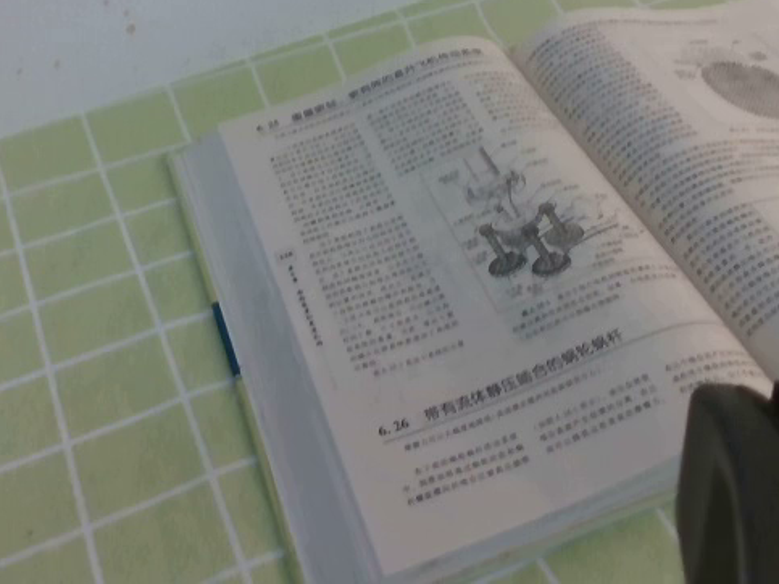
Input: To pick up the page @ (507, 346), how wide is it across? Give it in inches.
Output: 6.4 inches
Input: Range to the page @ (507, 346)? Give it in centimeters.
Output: 38.8 centimeters
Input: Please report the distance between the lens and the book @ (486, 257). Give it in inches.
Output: 16.7 inches
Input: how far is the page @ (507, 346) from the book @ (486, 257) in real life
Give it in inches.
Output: 2.0 inches
